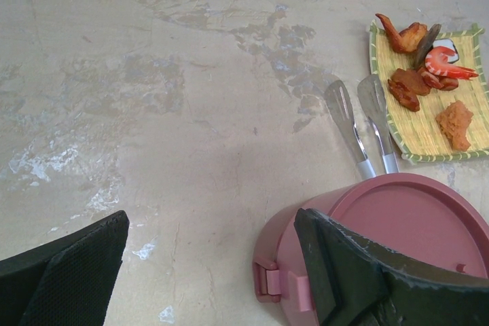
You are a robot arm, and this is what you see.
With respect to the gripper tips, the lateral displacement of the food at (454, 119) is 32.1 cm right.
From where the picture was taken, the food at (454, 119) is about 40.8 cm away.
